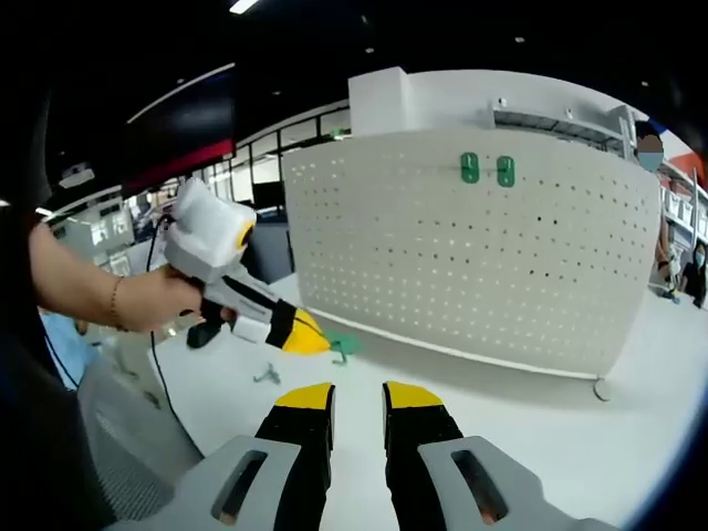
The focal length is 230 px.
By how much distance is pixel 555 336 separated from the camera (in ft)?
0.889

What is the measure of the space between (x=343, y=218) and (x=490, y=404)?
1.310 ft

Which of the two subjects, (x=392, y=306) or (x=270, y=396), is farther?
(x=392, y=306)

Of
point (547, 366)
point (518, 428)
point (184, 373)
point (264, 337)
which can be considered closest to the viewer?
point (264, 337)

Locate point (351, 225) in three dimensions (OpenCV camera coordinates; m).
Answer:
(-0.012, -0.088, 0.414)

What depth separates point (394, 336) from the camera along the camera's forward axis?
448 mm

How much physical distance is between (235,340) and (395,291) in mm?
361

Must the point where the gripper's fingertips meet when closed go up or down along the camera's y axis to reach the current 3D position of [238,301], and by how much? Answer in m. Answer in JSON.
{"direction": "up", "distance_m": 0.032}

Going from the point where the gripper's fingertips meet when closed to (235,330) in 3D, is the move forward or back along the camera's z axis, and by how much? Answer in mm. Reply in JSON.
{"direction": "forward", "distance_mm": 44}

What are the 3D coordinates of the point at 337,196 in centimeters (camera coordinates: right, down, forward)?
(-3.7, -14.0, 40.6)

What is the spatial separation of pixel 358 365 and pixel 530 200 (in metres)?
0.374

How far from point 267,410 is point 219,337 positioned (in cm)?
25.6

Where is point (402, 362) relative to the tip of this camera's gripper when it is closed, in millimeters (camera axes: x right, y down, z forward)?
(66, 99, 259)

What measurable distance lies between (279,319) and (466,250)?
10.63 inches

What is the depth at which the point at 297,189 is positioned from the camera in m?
0.452

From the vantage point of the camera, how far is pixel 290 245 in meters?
2.297

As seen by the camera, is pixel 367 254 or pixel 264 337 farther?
pixel 367 254

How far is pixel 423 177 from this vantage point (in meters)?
0.315

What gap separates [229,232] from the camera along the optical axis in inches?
6.40

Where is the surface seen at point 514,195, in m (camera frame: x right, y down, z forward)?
(0.212, -0.107, 0.252)

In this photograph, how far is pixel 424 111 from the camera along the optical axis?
7.328 ft

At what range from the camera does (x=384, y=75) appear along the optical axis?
2.060 meters

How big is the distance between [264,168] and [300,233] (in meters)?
4.882

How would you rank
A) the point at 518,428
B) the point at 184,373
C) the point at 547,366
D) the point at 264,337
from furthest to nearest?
the point at 184,373, the point at 547,366, the point at 518,428, the point at 264,337

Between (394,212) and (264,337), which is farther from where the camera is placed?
(394,212)

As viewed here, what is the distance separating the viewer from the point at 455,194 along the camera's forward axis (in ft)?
0.980

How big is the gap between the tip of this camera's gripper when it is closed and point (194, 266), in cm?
15.6
